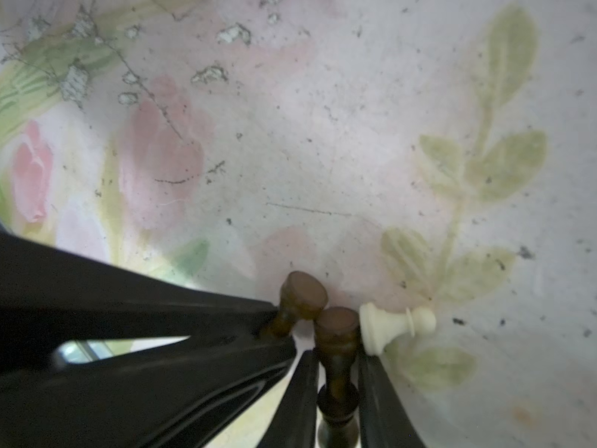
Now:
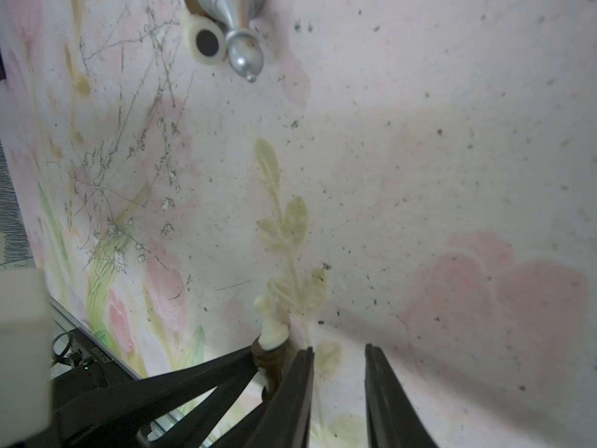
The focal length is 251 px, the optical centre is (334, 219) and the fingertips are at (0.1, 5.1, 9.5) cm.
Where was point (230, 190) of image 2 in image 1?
[394, 66]
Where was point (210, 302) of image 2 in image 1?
[244, 214]
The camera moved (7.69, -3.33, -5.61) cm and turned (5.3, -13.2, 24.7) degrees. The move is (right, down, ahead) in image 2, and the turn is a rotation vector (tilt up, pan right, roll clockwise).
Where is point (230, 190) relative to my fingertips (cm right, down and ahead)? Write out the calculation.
Match in image 1: (394, 66)
Lens distortion: small
With the camera's turn undone = (394, 66) rotated by (-5.3, 13.2, -24.7) degrees = (385, 66)
Disparity in x = 385 - 230 = 155 px
Pixels from centre = 385 - 334 = 51 px
Depth = (focal length × move right - pixels from centre × move ahead) / disparity = (251 × 7.69 - 51 × (-5.61)) / 155 = (1930.19 - (-286.11)) / 155 = 2216.3 / 155 = 14.3 cm
Right of the camera ≈ -5.9 cm
Down from the camera ≈ -1.5 cm
Offset = (right, down, depth) - fingertips = (-5.9, -1.5, 14.3) - (0.1, 5.1, 9.5) = (-6.0, -6.6, 4.8) cm
Would closing now pinch that exact spot? no
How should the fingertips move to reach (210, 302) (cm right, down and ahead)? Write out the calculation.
Match in image 1: (244, 214)
Lens distortion: small
With the camera's turn undone = (244, 214) rotated by (-5.3, 13.2, -24.7) degrees = (314, 261)
Disparity in x = 314 - 210 = 104 px
Pixels from centre = 314 - 334 = -20 px
Depth = (focal length × move right - pixels from centre × move ahead) / disparity = (251 × 7.69 - (-20) × (-5.61)) / 104 = (1930.19 - 112.2) / 104 = 1817.99 / 104 = 17.5 cm
Right of the camera ≈ -8.7 cm
Down from the camera ≈ 5.4 cm
Offset = (right, down, depth) - fingertips = (-8.7, 5.4, 17.5) - (0.1, 5.1, 9.5) = (-8.8, 0.3, 8.0) cm
Would closing now pinch that exact spot? no
